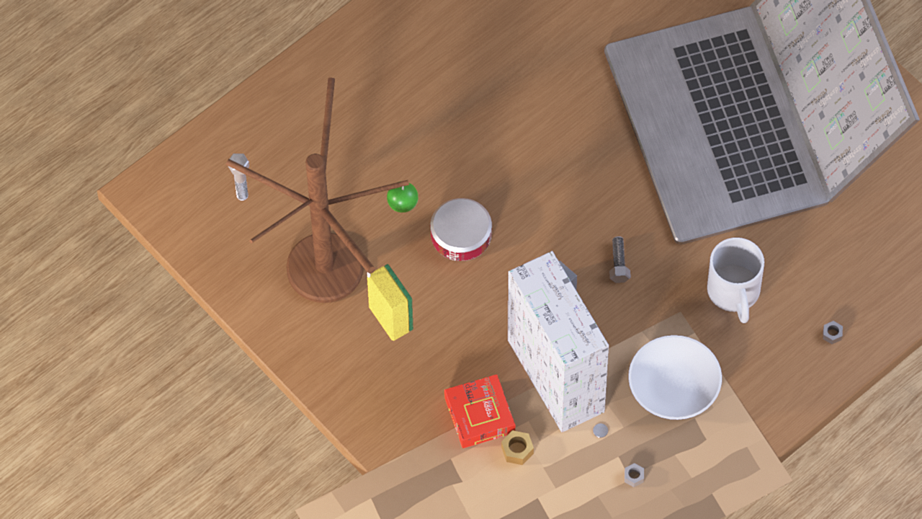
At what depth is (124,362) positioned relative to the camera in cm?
573.8

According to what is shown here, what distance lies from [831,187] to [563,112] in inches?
15.63

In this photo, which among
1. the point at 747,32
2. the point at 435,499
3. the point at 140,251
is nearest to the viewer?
the point at 435,499

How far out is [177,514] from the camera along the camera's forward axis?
5.614 m

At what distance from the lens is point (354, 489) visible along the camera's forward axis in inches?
189.85

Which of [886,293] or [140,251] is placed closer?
[886,293]

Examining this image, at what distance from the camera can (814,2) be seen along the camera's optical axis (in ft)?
16.545

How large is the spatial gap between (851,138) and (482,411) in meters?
0.646

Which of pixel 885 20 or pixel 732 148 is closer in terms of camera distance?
pixel 732 148

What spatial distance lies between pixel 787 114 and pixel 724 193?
15.8 cm

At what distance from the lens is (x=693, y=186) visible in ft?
16.469

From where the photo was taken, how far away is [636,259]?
498.0cm

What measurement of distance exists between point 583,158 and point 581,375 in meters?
0.441

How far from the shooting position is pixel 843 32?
16.373 feet

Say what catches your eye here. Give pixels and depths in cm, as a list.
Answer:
- bolt (619,262): 495.7 cm
- mug (735,275): 496.3 cm

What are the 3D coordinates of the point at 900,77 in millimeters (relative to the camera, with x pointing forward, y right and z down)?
(4899, 601, -249)

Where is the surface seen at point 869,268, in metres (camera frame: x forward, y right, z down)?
(4.971, 0.567, 0.013)

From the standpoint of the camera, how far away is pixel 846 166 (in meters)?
4.978
